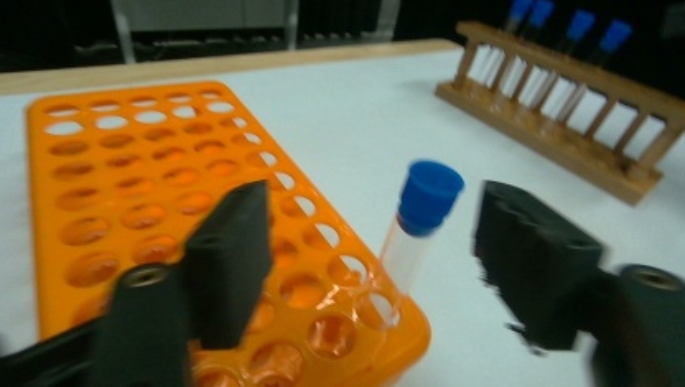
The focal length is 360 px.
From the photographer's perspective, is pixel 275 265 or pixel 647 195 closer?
pixel 275 265

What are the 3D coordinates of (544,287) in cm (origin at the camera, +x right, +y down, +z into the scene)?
(4.0, 1.9, 7.1)

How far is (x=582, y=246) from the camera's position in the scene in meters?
0.066

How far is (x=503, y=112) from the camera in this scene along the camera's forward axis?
402mm

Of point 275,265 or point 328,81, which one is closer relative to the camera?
point 275,265

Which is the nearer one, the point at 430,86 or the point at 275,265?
the point at 275,265

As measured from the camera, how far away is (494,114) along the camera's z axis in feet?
1.303

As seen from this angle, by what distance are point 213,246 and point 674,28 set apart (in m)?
0.460

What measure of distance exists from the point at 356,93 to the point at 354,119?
64 mm

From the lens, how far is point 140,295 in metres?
0.062

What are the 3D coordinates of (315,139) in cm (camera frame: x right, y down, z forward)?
(-2.4, -4.9, 32.5)

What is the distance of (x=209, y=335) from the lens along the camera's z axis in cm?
7.4

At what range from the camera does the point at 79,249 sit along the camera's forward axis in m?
0.142

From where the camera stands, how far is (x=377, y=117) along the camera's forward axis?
1.235 ft

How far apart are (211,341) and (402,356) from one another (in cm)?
8.1

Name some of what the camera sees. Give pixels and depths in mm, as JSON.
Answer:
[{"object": "orange rack", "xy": [140, 162], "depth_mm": 193}, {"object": "blue cap", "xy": [425, 193], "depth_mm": 98}]

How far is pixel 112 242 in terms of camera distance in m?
0.147

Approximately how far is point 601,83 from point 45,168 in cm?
40.8
